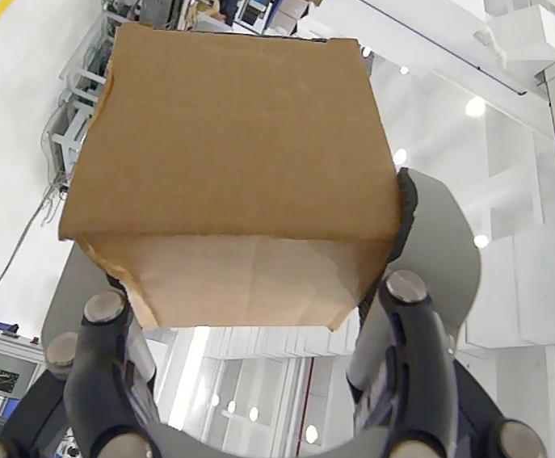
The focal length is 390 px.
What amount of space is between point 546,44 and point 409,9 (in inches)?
75.99

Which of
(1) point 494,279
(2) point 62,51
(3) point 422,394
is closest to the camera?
(3) point 422,394

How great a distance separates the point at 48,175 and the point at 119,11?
1.830m

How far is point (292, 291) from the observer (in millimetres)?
112

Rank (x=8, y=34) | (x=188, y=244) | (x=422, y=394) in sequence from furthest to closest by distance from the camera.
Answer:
1. (x=8, y=34)
2. (x=188, y=244)
3. (x=422, y=394)

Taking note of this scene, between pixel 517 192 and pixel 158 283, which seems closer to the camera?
pixel 158 283

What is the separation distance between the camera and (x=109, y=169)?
3.67 inches

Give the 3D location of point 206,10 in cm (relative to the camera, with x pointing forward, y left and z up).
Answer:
(385.0, 75.1, 225.4)

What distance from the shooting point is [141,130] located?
0.327ft

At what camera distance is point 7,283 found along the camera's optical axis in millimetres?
3859

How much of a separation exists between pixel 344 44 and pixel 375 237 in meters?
0.072

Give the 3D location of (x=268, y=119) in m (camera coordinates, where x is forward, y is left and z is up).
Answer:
(0.105, 0.003, 0.030)

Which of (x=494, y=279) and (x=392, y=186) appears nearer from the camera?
(x=392, y=186)

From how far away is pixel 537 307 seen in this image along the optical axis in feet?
10.670

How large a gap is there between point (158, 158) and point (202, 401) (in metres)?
7.144

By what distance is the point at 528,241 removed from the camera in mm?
3455

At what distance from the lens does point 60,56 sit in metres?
3.047

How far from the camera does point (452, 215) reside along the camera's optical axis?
3.66 inches

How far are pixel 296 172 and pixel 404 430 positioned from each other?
0.197 feet

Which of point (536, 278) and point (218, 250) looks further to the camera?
point (536, 278)

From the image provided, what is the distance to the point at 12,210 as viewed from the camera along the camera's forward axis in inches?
132.07

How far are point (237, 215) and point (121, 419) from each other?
0.046 m

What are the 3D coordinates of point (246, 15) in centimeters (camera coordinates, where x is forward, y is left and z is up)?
(485.5, 42.0, 277.8)
